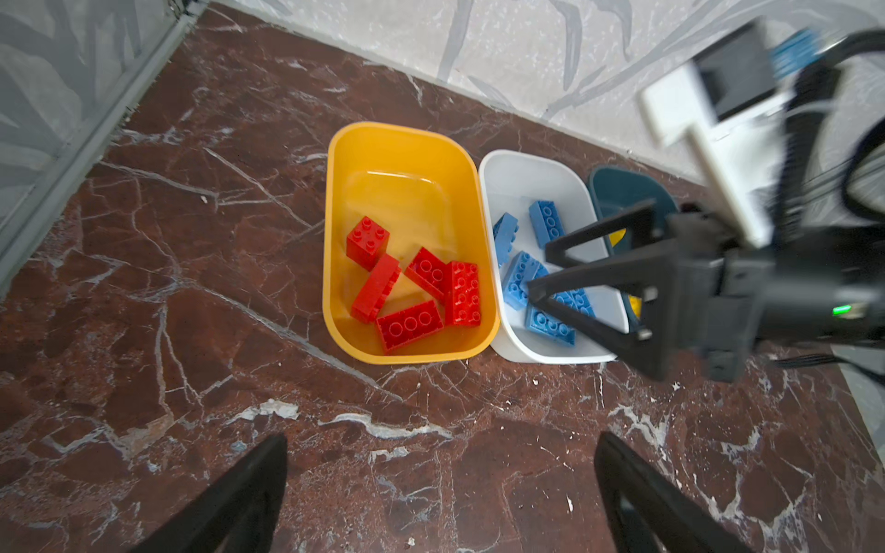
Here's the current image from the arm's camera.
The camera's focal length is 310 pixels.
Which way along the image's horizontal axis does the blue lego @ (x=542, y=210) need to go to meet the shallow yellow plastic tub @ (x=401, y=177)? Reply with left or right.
Left.
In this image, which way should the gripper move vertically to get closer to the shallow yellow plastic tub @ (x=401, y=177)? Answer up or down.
Up.
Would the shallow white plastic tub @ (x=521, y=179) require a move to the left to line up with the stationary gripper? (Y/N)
Y.
